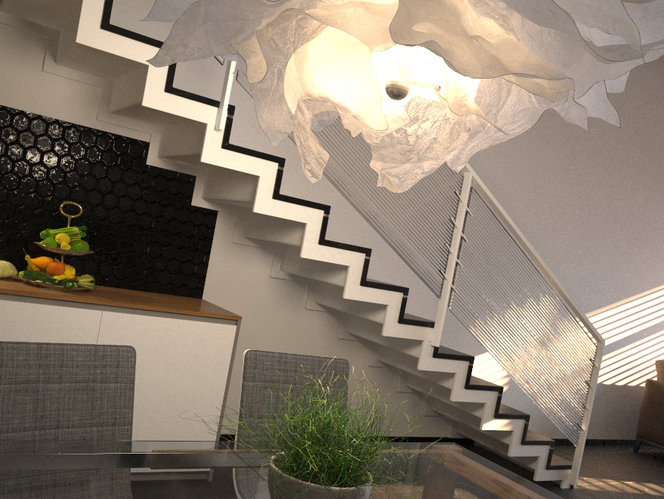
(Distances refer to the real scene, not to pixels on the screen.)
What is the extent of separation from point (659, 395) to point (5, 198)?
545 cm

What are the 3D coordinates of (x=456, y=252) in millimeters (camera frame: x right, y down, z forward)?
(698, 15, 3732)

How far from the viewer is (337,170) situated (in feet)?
10.8

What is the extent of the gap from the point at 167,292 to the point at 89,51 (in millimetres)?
1410

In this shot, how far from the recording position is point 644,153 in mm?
6040

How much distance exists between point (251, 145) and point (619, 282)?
378 cm

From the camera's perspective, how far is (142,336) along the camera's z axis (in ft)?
10.6

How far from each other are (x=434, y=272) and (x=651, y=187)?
349 cm

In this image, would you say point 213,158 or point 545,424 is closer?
point 213,158

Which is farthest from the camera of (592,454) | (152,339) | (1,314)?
(592,454)

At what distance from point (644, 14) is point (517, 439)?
3508 millimetres

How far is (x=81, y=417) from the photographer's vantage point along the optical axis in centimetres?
187

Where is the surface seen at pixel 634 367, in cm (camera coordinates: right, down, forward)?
(288, 112, 628)

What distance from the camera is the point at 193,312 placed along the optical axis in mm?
3344

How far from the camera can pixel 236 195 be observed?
3.49 meters

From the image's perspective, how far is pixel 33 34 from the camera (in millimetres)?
3432

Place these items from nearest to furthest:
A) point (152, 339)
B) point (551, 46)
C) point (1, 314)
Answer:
point (551, 46) → point (1, 314) → point (152, 339)

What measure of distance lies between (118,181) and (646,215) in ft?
15.6

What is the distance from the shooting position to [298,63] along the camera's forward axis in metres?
1.48

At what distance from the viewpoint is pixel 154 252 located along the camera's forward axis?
3818 mm

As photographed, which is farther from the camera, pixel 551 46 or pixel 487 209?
pixel 487 209

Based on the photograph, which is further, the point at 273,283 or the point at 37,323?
the point at 273,283

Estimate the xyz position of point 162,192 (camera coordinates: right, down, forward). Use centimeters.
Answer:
(-96, -32, 381)
